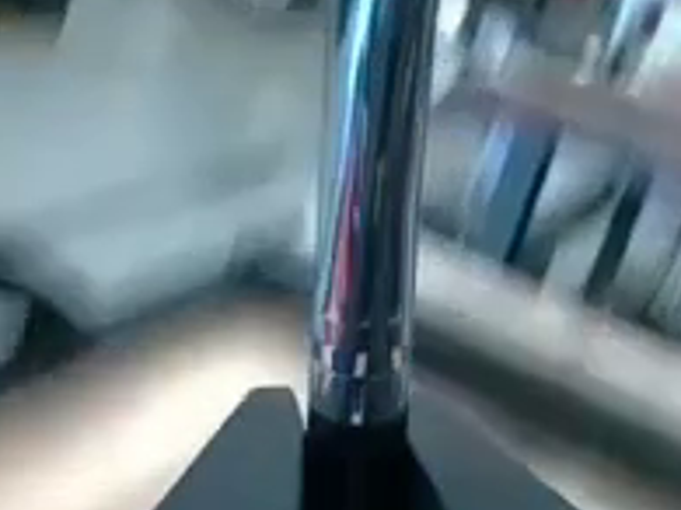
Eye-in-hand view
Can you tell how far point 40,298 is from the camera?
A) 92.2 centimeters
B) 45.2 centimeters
B) 45.2 centimeters
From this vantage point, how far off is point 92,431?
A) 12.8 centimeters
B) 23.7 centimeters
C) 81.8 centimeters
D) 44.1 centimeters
D) 44.1 centimeters
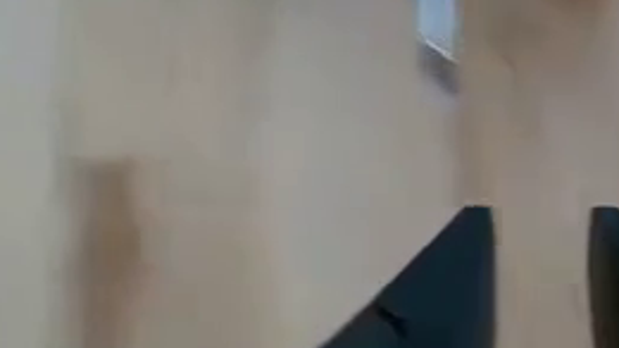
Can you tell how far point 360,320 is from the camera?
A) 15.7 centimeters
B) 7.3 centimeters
B) 7.3 centimeters
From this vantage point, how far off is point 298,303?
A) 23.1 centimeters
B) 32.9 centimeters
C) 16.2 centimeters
C) 16.2 centimeters
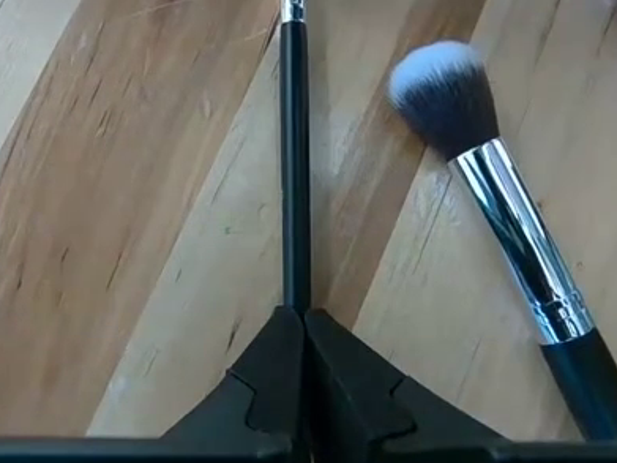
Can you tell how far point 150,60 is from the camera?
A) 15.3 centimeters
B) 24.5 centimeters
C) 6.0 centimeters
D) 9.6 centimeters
D) 9.6 centimeters
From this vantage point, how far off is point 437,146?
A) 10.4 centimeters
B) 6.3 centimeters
A) 10.4 centimeters
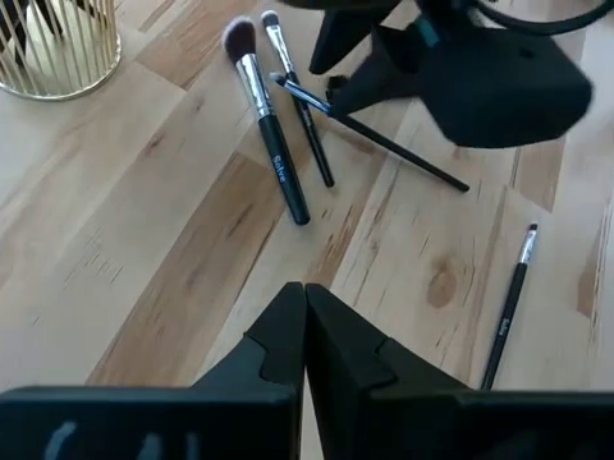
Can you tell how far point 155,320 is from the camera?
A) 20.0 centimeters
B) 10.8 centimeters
A) 20.0 centimeters
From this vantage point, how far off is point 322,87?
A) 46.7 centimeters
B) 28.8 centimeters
B) 28.8 centimeters
